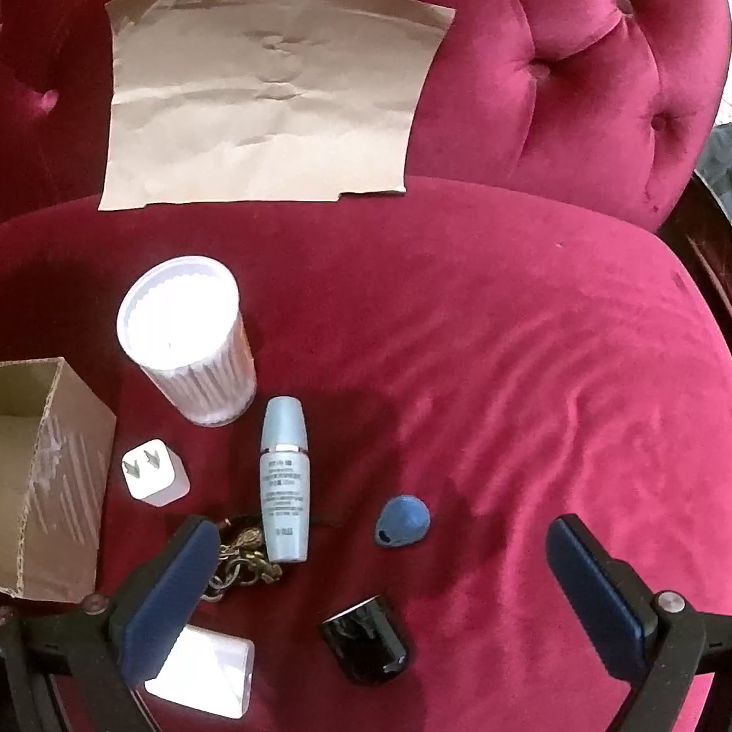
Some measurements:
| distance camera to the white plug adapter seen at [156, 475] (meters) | 0.173 |
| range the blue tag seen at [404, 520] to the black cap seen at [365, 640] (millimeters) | 70 |
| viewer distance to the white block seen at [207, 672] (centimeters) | 13.8 |
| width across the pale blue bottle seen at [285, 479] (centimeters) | 2.6 |
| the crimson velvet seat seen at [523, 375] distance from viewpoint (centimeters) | 26.1 |
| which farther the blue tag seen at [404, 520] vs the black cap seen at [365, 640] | blue tag |
